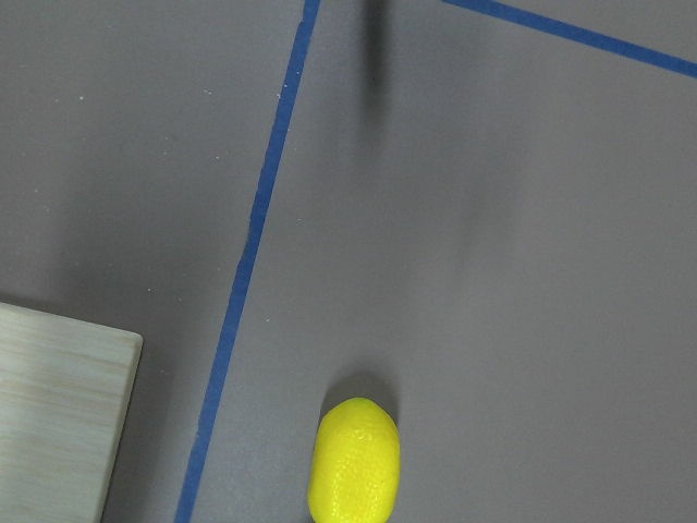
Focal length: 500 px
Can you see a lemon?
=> Yes
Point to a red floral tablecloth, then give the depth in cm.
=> This photo doesn't show any red floral tablecloth.
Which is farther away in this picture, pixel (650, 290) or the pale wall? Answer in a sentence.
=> This photo doesn't show any pale wall.
